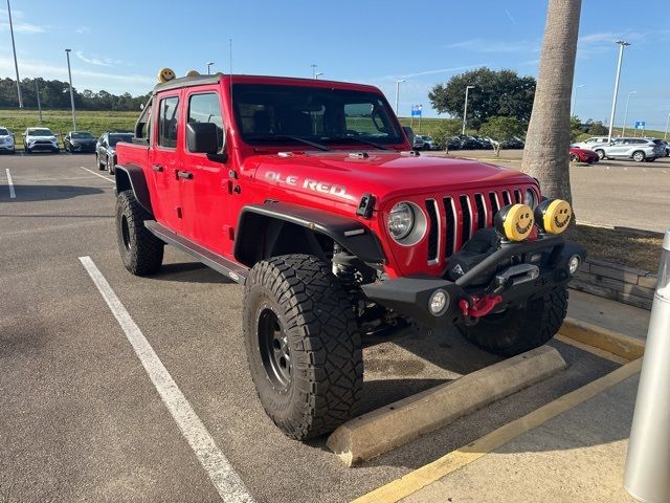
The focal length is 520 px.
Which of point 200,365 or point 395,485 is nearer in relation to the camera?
point 395,485

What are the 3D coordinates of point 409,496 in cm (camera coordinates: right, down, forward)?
(34, 112, 240)

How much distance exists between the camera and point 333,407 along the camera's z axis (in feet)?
8.94

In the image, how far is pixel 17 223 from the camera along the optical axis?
30.5 ft

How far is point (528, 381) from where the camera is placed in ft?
11.7

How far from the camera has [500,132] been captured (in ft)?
116

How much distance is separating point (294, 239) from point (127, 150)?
3631mm

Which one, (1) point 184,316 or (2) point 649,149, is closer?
(1) point 184,316

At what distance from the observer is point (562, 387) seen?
361cm

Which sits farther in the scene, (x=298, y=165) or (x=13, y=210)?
(x=13, y=210)

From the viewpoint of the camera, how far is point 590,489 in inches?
97.9

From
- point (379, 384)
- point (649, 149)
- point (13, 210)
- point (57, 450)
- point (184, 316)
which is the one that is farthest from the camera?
point (649, 149)

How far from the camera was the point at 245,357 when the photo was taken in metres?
4.06

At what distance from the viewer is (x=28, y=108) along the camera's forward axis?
79.4m

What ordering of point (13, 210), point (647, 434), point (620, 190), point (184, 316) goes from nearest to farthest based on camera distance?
point (647, 434) < point (184, 316) < point (13, 210) < point (620, 190)

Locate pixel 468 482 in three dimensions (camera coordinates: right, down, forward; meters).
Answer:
(0.64, 1.10, 2.50)

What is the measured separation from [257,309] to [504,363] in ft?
5.71

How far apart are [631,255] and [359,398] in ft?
15.2

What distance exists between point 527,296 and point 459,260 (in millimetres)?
500

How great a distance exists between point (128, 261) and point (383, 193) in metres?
4.36

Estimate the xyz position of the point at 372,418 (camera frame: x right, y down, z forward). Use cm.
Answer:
(20, 91, 286)

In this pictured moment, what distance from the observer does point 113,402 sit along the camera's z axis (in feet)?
11.0

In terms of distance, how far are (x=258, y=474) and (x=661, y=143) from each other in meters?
38.1
